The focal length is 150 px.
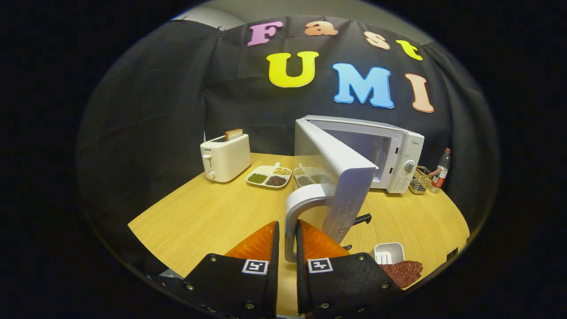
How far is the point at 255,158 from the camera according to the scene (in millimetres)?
757

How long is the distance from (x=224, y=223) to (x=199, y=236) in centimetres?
8.1

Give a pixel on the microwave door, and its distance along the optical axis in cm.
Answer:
(341, 177), 9.4 cm

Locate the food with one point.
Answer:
[403,272]

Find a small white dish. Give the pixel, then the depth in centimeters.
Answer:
(389, 253), 19.3 centimeters

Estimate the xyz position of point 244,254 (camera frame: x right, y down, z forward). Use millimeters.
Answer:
(-30, 71, 79)

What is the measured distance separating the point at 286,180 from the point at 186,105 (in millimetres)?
798

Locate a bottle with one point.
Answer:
(440, 176)

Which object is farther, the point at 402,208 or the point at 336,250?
the point at 402,208

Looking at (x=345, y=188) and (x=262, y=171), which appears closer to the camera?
(x=345, y=188)

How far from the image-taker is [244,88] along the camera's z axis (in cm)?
74.7

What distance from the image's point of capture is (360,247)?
22.9 cm

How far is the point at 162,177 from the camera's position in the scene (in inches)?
23.25

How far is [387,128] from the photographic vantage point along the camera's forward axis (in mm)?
322

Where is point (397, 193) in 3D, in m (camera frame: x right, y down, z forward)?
(0.391, 0.115, 0.399)

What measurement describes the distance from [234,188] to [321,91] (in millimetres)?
688

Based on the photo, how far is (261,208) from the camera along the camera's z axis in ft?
1.227

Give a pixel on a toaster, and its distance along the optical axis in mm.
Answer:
[225, 157], 473 mm

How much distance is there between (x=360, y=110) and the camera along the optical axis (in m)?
0.645

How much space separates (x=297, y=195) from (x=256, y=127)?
786 millimetres

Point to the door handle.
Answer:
(294, 212)

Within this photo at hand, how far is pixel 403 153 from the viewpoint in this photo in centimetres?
32.5
